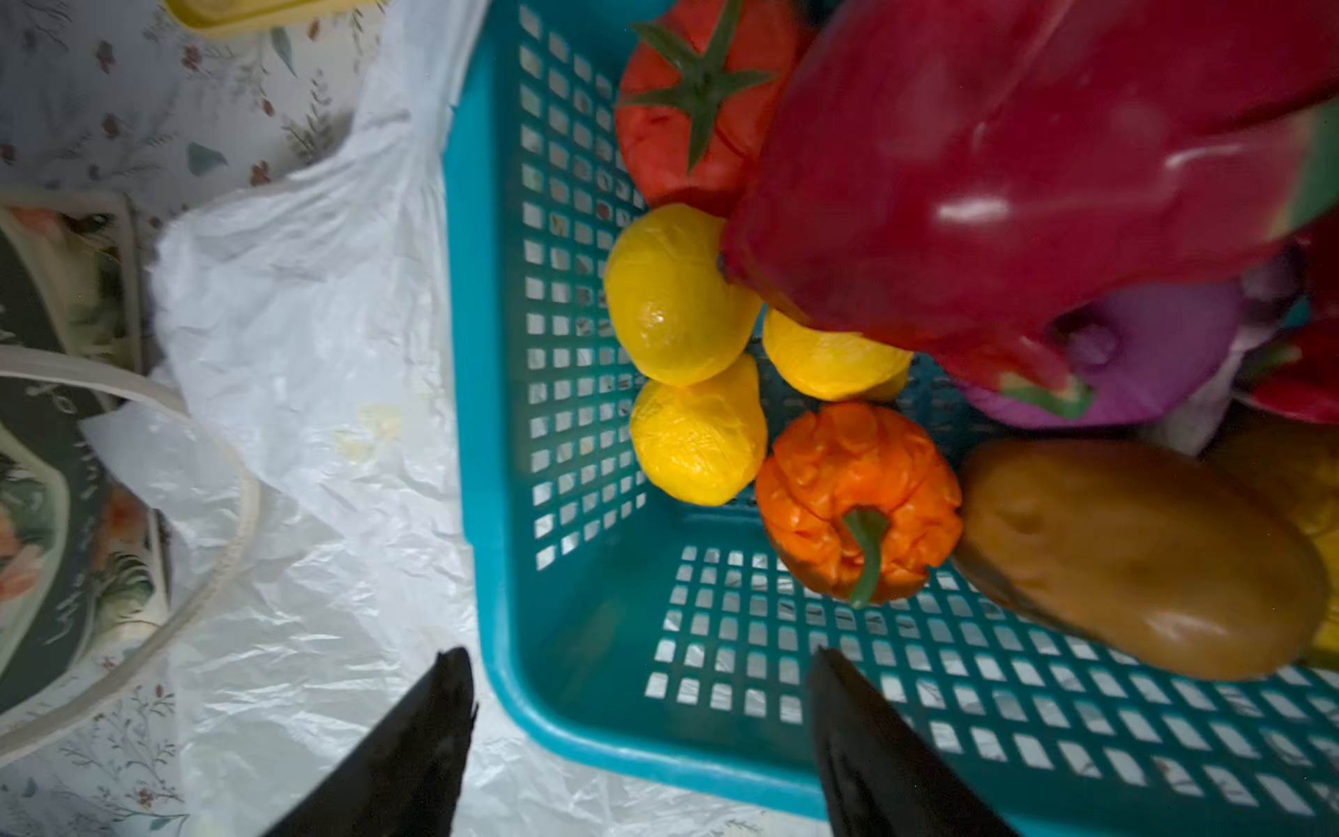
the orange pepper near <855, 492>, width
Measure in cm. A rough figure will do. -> 6
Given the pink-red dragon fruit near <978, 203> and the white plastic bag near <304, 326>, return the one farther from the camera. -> white plastic bag
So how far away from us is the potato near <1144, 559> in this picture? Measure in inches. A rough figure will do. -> 5
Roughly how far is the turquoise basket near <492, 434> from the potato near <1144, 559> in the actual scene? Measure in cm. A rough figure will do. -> 18
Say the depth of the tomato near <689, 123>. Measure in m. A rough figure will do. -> 0.15
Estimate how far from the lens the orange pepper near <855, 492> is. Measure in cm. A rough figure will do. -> 16
